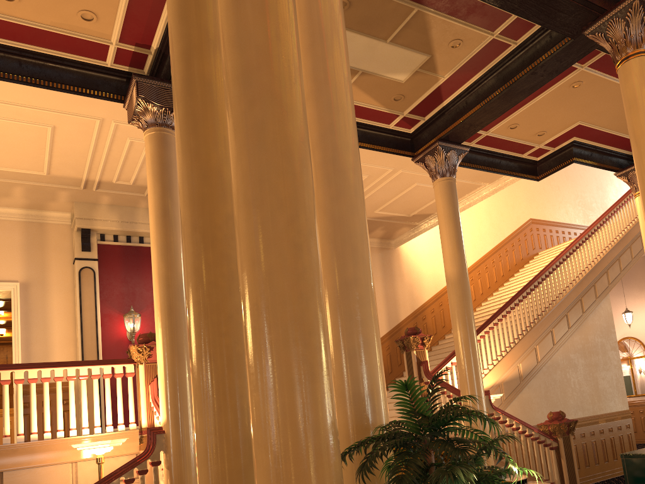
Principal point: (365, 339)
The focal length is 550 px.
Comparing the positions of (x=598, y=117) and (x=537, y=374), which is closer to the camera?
(x=598, y=117)

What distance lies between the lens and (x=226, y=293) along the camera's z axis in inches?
113

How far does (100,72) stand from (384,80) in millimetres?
3405

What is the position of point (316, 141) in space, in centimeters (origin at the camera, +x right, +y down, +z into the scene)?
(-33, -125, 346)

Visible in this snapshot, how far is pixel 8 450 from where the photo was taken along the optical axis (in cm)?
599

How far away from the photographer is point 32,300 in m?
9.72

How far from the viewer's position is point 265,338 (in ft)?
6.96

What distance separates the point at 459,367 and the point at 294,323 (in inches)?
247

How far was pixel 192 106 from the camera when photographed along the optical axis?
3.00 metres

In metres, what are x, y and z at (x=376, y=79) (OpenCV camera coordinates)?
(0.09, -3.37, 7.09)

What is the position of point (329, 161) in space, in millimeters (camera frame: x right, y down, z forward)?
(-240, -1114, 3417)

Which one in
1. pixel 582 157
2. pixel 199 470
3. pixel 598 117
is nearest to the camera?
pixel 199 470

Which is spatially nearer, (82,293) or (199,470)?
(199,470)

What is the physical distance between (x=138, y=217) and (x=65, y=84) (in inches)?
172

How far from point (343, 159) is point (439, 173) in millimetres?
5392

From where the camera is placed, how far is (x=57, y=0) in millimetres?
5245

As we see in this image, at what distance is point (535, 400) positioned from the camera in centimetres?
1066

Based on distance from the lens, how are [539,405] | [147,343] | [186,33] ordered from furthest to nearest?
[539,405] → [147,343] → [186,33]

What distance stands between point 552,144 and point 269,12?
329 inches

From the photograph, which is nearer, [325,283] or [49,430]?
[325,283]

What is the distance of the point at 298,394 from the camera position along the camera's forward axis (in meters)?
2.09

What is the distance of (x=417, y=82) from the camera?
23.8ft

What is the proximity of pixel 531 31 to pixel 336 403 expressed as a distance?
220 inches
